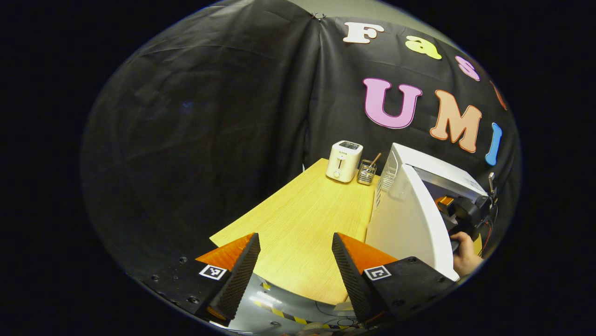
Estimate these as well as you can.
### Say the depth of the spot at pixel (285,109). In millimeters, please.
I'd say 711mm.

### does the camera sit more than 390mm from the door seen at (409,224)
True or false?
False

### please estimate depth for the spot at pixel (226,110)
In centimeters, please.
42.4cm from the camera.

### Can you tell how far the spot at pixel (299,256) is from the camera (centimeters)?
About 29.4cm from the camera.

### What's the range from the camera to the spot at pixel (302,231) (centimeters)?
Its depth is about 36.9cm.

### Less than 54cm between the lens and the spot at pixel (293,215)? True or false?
True

